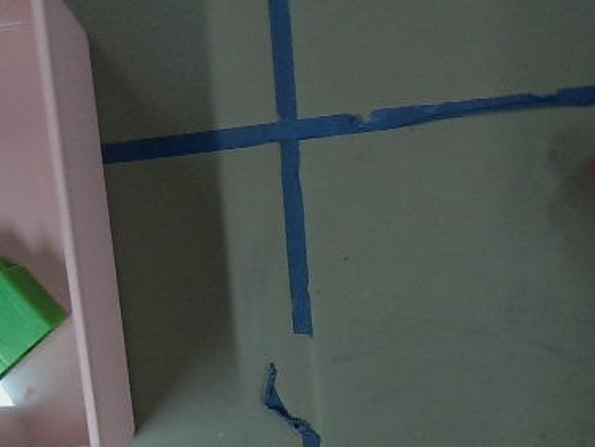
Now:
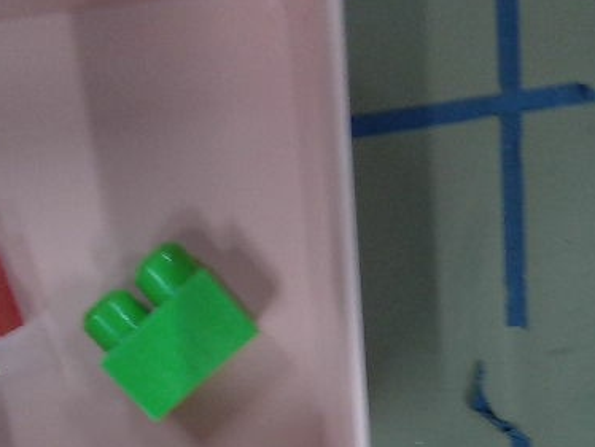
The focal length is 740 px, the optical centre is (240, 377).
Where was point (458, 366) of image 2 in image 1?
[252, 368]
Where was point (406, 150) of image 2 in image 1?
[197, 172]
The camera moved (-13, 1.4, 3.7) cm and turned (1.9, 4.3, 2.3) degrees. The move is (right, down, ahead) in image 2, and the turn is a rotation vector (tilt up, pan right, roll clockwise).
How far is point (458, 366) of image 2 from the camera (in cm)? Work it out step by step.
Match in image 1: (252, 368)
Lens distortion: small
Without the rotation = (252, 368) rotated by (-1.9, -4.3, -2.3) degrees = (197, 393)
Shift in x = 197 - 458 = -261 px
Pixels from centre = 197 - 240 = -43 px
Depth = (focal length * move right - pixels from centre * move ahead) / shift = (740 * (-13) - (-43) * 3.7) / (-261) = (-9620 - (-159.1)) / (-261) = -9460.9 / (-261) = 36.2 cm
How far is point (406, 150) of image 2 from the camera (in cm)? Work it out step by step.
Match in image 1: (197, 172)
Lens distortion: small
Without the rotation = (197, 172) rotated by (-1.9, -4.3, -2.3) degrees = (134, 200)
Shift in x = 134 - 406 = -272 px
Pixels from centre = 134 - 240 = -106 px
Depth = (focal length * move right - pixels from centre * move ahead) / shift = (740 * (-13) - (-106) * 3.7) / (-272) = (-9620 - (-392.2)) / (-272) = -9227.8 / (-272) = 33.9 cm
